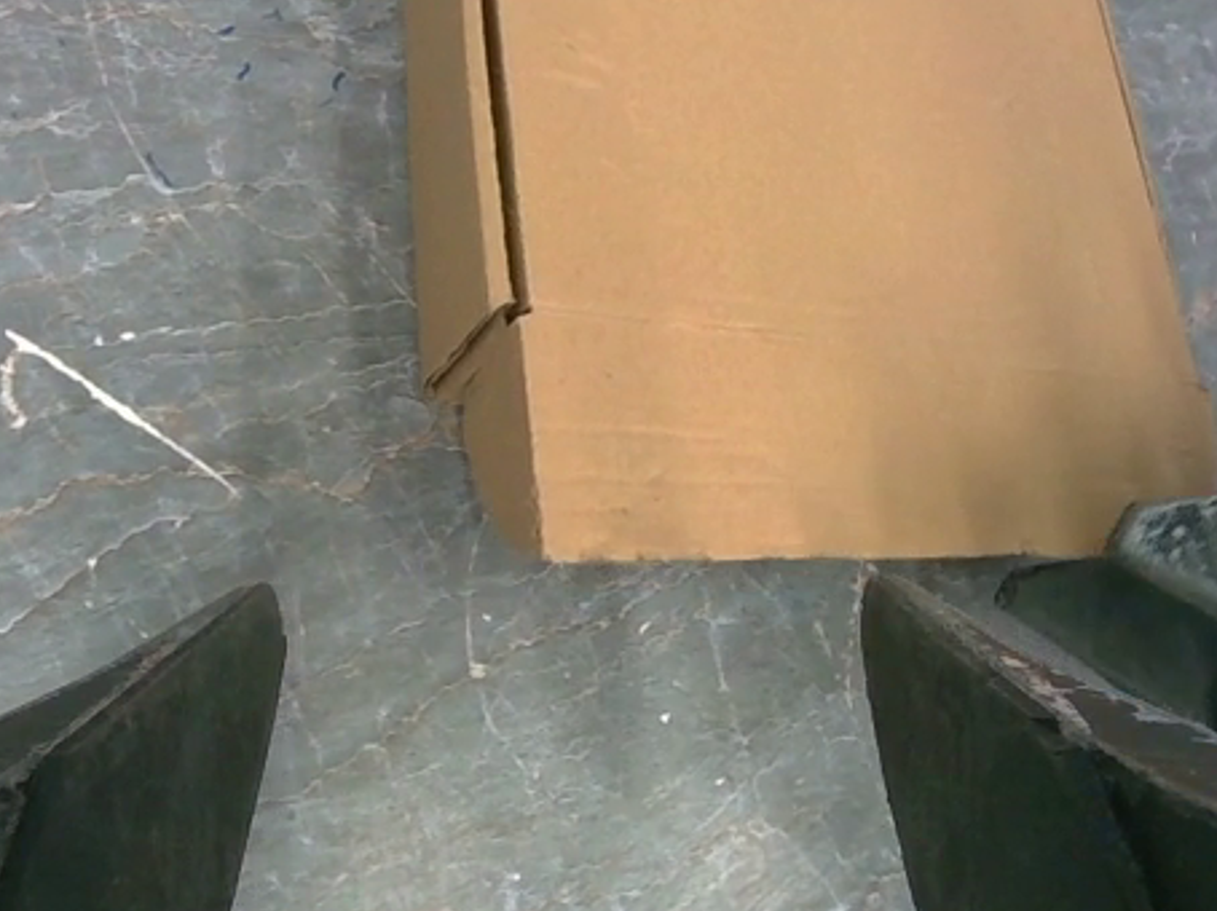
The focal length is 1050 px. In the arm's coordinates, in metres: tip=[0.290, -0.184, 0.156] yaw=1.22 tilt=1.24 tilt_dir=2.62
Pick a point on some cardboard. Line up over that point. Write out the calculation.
Cardboard: at (792, 271)
Where the gripper would land: (325, 703)
Error right in the picture ≈ 0.103 m
Error up in the picture ≈ 0.111 m
Picture right, in the arm's axes = (cos(yaw), sin(yaw)) = (cos(1.22), sin(1.22)) = (0.344, 0.939)
Picture up, in the arm's axes = (-sin(yaw), cos(yaw)) = (-0.939, 0.344)
Move = error right * picture right + error up * picture up = 0.103 * (0.344, 0.939) + 0.111 * (-0.939, 0.344) = (-0.069, 0.135) m
Target = tip + move = (0.290, -0.184) + (-0.069, 0.135) = (0.221, -0.049) m
Distance to move = sqrt((-0.069)^2 + 0.135^2) = 0.152 m
Lined up before moving (within 0.02 m)? 0.152 >= 0.02, so no
